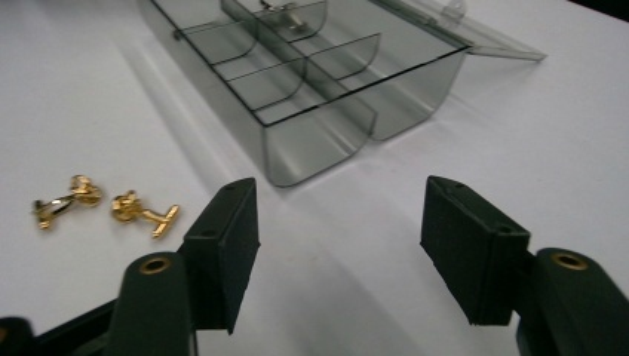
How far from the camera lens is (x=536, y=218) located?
15.4 centimetres

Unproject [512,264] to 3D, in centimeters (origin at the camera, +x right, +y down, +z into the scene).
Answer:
(4.1, 1.8, 6.7)

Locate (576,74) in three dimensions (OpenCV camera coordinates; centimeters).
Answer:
(19.9, -7.8, 24.3)

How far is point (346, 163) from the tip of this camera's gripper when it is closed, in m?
0.06

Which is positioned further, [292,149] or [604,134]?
[604,134]

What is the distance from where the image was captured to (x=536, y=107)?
0.21 metres

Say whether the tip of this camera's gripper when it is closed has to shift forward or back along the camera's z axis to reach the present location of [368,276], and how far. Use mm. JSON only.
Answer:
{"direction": "forward", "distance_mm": 19}

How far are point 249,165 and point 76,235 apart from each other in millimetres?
81

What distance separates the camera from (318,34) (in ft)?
0.83

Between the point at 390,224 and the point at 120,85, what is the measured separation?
0.19 metres

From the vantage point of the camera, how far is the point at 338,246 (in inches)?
5.47

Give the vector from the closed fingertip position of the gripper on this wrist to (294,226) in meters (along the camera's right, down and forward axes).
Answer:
(-0.018, 0.015, 0.032)

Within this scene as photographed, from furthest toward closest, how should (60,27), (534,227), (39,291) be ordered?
(60,27)
(534,227)
(39,291)

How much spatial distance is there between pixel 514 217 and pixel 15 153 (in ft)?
0.82

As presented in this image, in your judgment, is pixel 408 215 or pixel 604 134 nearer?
pixel 408 215

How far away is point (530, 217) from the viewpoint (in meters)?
0.15

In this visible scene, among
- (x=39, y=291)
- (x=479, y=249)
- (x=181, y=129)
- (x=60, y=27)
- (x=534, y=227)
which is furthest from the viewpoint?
(x=60, y=27)

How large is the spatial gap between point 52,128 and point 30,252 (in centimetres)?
8.0

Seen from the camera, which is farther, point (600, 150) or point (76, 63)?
point (76, 63)

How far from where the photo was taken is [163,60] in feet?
0.74

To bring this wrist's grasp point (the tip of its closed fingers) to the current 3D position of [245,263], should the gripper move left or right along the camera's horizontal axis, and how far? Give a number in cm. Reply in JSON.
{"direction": "left", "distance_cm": 2.6}

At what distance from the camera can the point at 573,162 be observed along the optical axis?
7.12 inches

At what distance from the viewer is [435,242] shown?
9.0 centimetres

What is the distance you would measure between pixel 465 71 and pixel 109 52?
25.7cm

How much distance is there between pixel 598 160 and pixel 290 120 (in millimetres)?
183

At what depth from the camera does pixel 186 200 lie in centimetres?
15.0

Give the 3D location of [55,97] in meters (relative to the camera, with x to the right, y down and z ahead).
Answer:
(-0.157, -0.049, 0.194)
